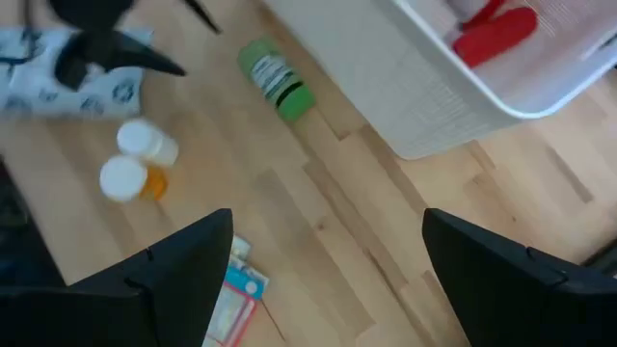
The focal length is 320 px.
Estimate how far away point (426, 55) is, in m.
0.195
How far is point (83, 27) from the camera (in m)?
0.236
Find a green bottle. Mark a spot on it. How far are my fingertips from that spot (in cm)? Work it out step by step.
Where the fingertips would meet: pixel (338, 227), depth ≈ 10.9 cm
Green bottle: pixel (277, 79), depth ≈ 34.5 cm
Ahead = object depth - fingertip depth = 34.5 - 10.9 = 23.6 cm
Right of the fingertips ≈ -4.4 cm
Down from the fingertips ≈ -12.2 cm
Distance = sqrt(ahead^2 + right^2 + down^2) = sqrt(23.6^2 + (-4.4)^2 + (-12.2)^2) = 26.9 cm
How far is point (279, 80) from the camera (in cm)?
34.4
